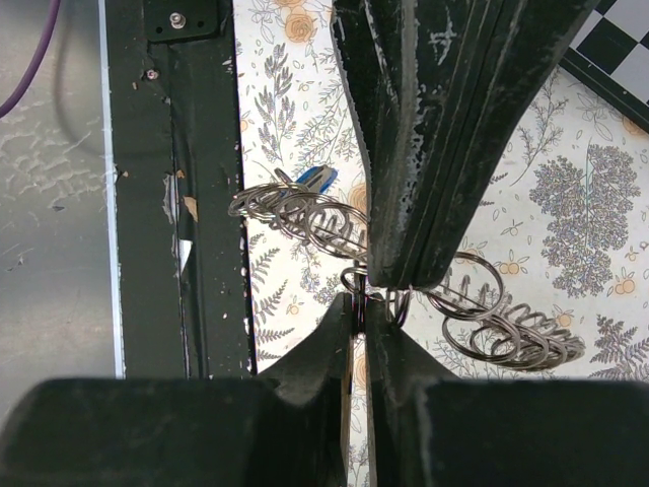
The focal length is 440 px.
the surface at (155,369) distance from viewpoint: 41.2 cm
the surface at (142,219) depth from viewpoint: 42.0 cm
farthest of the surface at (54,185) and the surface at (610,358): the surface at (54,185)
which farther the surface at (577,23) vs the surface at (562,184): the surface at (562,184)
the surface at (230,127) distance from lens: 41.2 cm
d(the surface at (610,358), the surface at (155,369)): 39.9 cm
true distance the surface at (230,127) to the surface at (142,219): 11.8 cm
